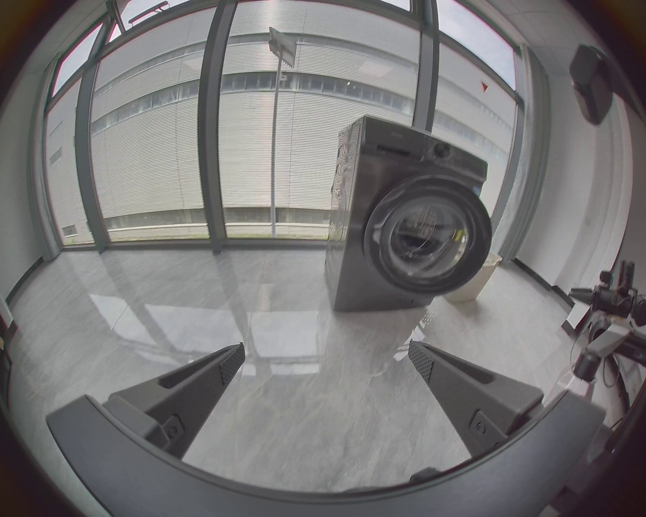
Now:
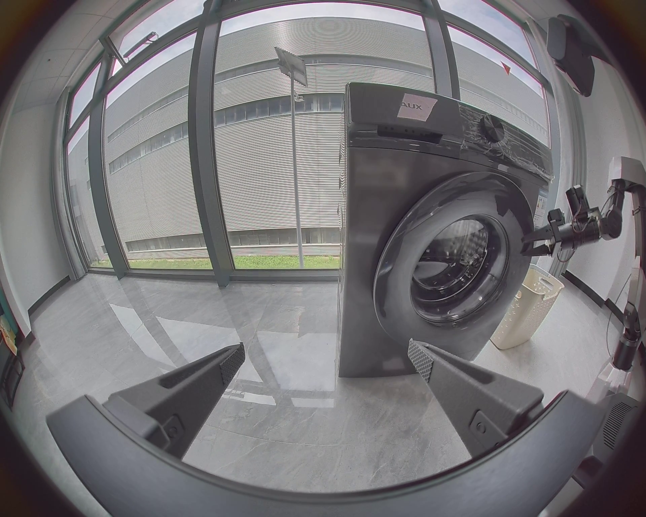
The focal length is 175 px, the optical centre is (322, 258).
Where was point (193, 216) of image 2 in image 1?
[189, 187]
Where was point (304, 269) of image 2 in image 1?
[291, 239]
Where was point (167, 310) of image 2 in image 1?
[164, 276]
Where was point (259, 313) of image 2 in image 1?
[257, 273]
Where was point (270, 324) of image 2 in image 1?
[268, 281]
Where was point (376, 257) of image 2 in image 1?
[366, 218]
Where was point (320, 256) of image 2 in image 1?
[305, 228]
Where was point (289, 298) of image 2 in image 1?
[281, 262]
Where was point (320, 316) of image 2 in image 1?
[309, 275]
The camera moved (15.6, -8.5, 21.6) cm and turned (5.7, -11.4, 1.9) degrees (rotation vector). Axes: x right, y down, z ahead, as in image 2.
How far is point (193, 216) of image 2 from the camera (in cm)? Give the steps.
Same point in image 1: (189, 187)
Lens distortion: too large to triangulate
Estimated depth ≈ 106.7 cm
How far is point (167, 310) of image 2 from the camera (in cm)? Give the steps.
Same point in image 1: (164, 276)
Lens distortion: too large to triangulate
Estimated depth ≈ 87.1 cm
